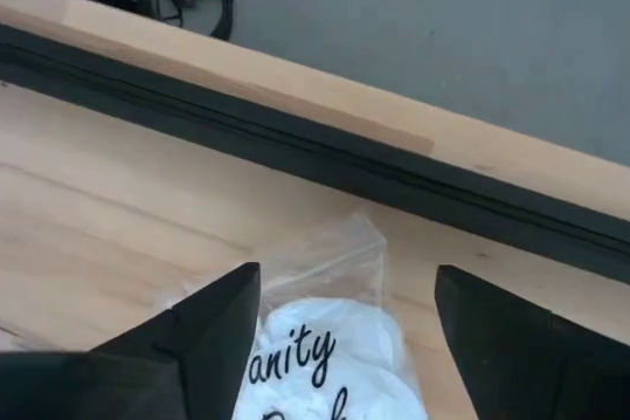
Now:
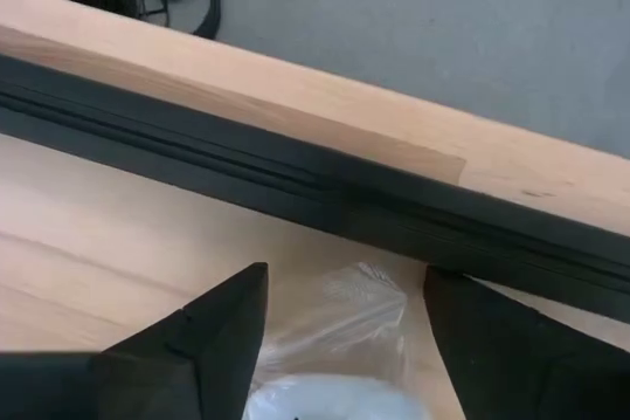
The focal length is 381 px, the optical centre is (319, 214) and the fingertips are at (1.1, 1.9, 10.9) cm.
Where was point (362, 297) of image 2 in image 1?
[350, 241]
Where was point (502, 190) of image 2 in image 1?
[462, 162]
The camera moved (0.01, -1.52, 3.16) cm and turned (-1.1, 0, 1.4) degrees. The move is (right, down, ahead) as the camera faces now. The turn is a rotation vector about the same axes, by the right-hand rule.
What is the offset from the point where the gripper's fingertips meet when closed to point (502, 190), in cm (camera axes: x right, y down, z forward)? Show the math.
Same point in image 1: (462, 162)
Lens distortion: small
Corrected for the turn = (462, 162) rotated by (1.1, 0, -1.4) degrees = (461, 151)
Disparity in x = 461 - 502 = -41 px
Pixels from centre = 461 - 319 = 142 px
Depth = (focal length * move right - pixels from centre * move ahead) / disparity = (381 * 0.01 - 142 * 3.16) / (-41) = (3.81 - 448.72) / (-41) = -444.91 / (-41) = 10.9 cm
Right of the camera = (x - centre x) * depth / focal length = (502 - 319) * 10.9 / 381 = 5.2 cm
Down from the camera = (y - centre y) * depth / focal length = (190 - 214) * 10.9 / 381 = -0.7 cm
Offset = (right, down, depth) - fingertips = (5.2, -0.7, 10.9) - (1.1, 1.9, 10.9) = (4.1, -2.6, 0.0) cm
Between the fingers? no
